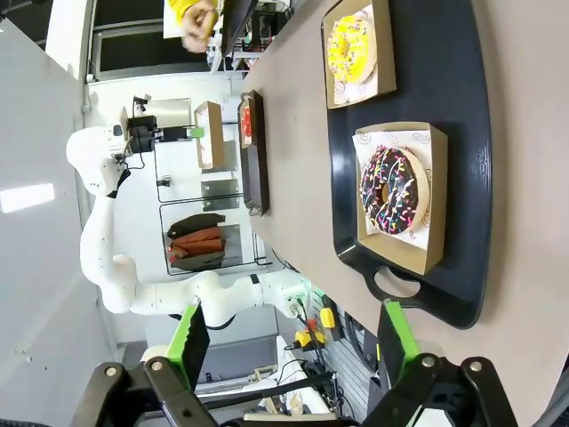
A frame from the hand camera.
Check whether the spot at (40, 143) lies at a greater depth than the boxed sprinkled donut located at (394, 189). yes
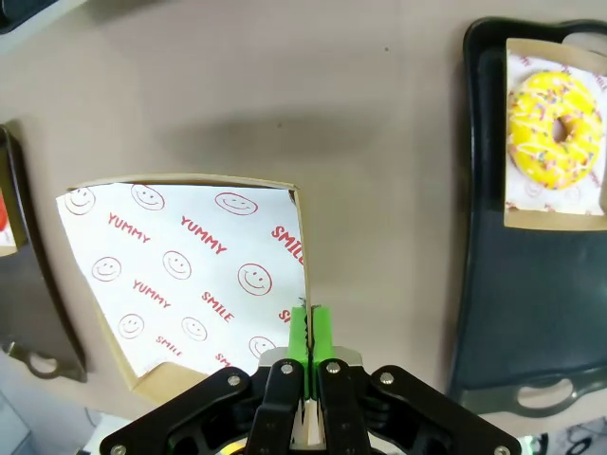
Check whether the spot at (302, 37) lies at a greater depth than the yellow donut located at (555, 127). yes
